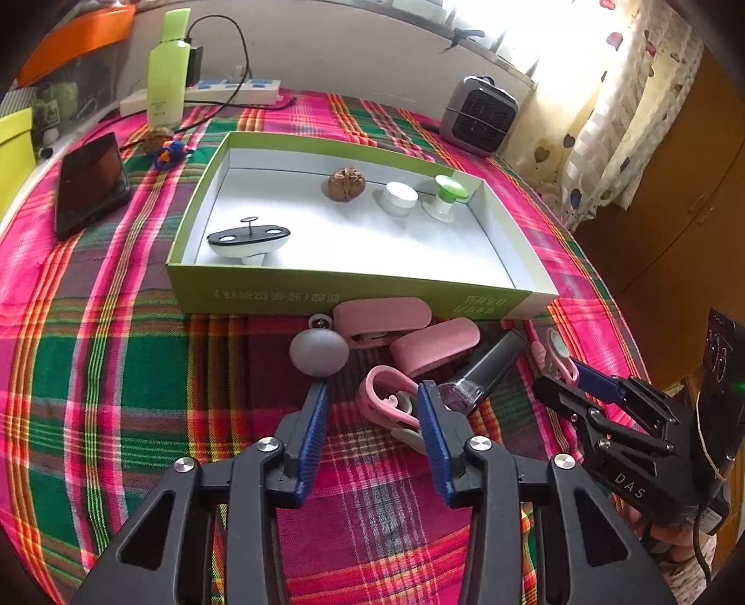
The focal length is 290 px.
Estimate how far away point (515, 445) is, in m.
0.143
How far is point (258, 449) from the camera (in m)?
0.074
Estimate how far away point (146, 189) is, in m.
0.158
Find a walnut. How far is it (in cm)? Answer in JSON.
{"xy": [345, 185], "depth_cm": 19.3}
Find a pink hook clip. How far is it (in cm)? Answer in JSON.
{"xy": [384, 396], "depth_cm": 12.9}
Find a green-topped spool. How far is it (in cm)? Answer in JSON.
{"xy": [445, 198], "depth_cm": 22.5}
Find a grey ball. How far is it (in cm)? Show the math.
Pixel: (318, 352)
Endpoints: (300, 332), (343, 366)
Apparent size = √((343 − 300)² + (366 − 332)²) = 55 px
Real size ≈ 2.4 cm
Depth = focal length × real size / apparent size = 290 × 2.4 / 55 = 12.7 cm
